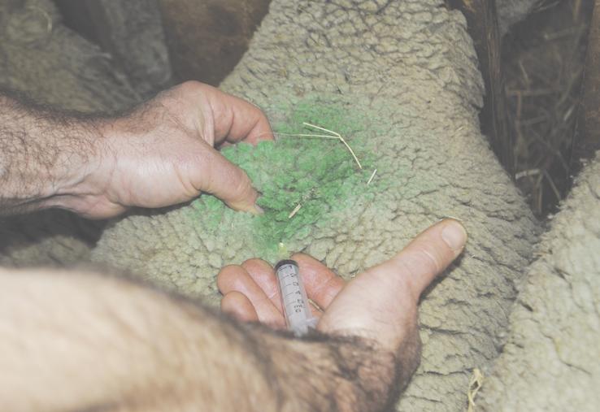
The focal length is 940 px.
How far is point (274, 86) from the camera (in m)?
0.761
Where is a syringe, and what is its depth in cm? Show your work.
Location: (293, 298)
Endpoints: (284, 260), (304, 334)
Apparent span = sqrt((304 - 284)^2 + (334 - 260)^2) = 77 px
Physical span: about 5.3 cm
Distance = focal length * physical span / apparent span = 940 * 5.3 / 77 = 64.7 cm
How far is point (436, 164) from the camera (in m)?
0.704
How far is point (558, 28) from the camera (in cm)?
90.6
